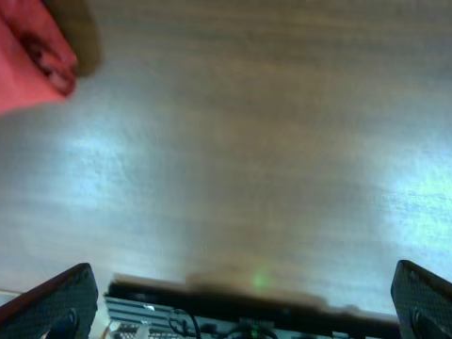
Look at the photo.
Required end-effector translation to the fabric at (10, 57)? 15.6 cm left, then 5.1 cm up, then 14.1 cm forward
